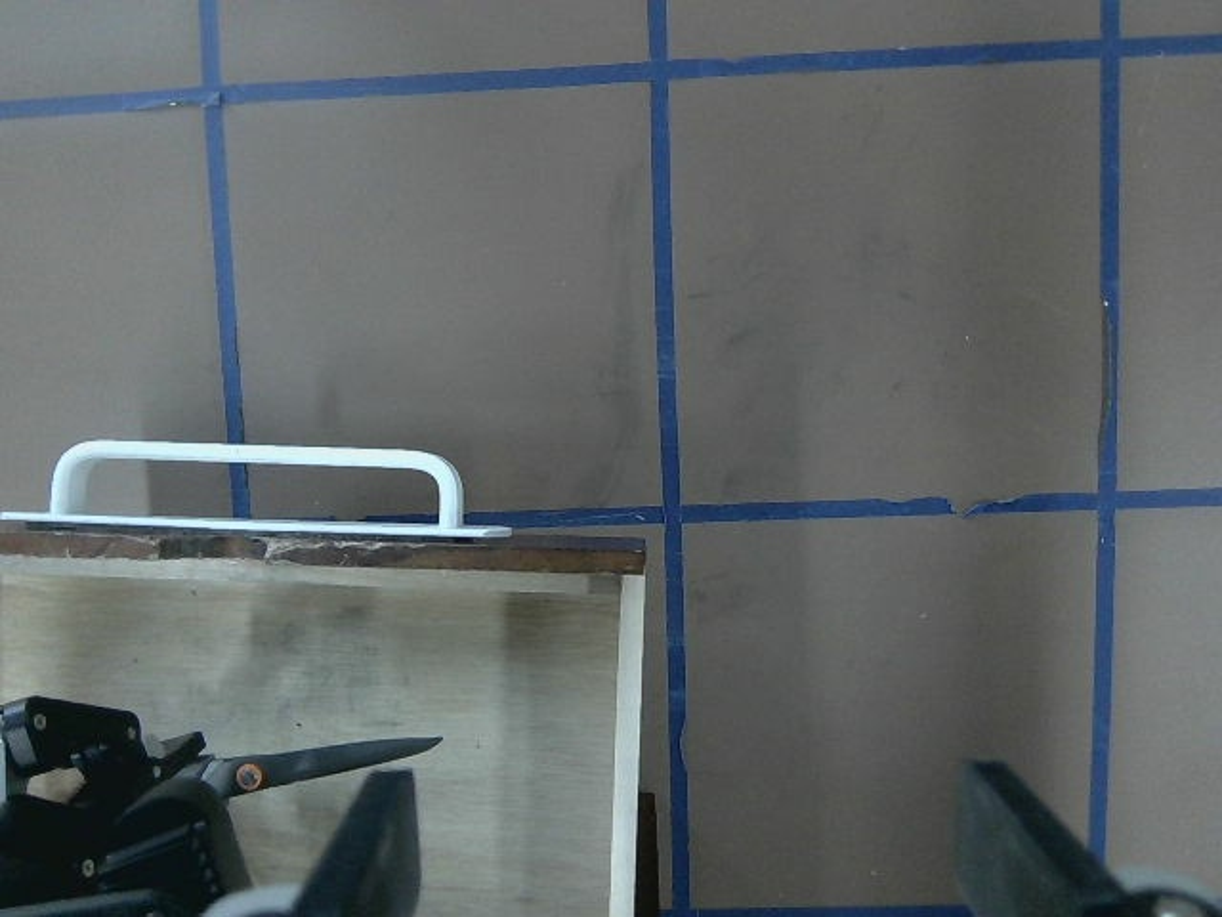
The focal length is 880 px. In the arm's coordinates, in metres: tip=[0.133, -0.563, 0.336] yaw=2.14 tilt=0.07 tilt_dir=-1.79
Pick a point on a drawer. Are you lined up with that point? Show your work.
Drawer: pixel (384, 650)
Where the gripper would land: (666, 535)
Gap right in the image ≈ -0.122 m
Gap up in the image ≈ -0.033 m
Image right, in the arm's axes = (cos(yaw), sin(yaw)) = (cos(2.14), sin(2.14)) = (-0.539, 0.842)
Image up, in the arm's axes = (-sin(yaw), cos(yaw)) = (-0.842, -0.539)
Move = gap right × image right + gap up × image up = -0.122 × (-0.539, 0.842) + (-0.033) × (-0.842, -0.539) = (0.094, -0.085) m
New position = tip + move = (0.133, -0.563) + (0.094, -0.085) = (0.227, -0.648) m
Length of the move = √(0.094² + (-0.085)²) = 0.127 m
Lined up (within 0.02 m)? 0.127 ≥ 0.02, so no
